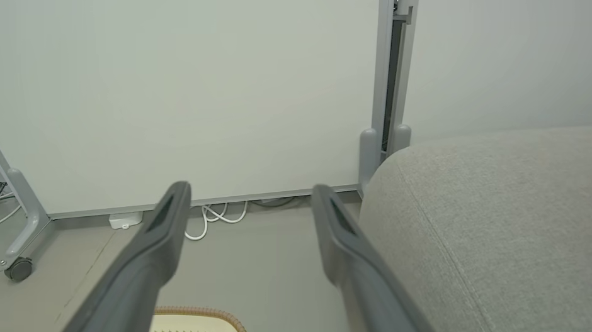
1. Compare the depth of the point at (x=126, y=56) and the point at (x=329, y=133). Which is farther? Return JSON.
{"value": "point at (x=329, y=133)"}
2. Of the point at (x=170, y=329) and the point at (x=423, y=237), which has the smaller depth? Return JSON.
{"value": "point at (x=423, y=237)"}
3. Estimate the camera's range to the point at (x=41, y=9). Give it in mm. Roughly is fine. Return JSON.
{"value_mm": 561}
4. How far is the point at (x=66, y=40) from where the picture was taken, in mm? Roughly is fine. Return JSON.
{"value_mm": 597}
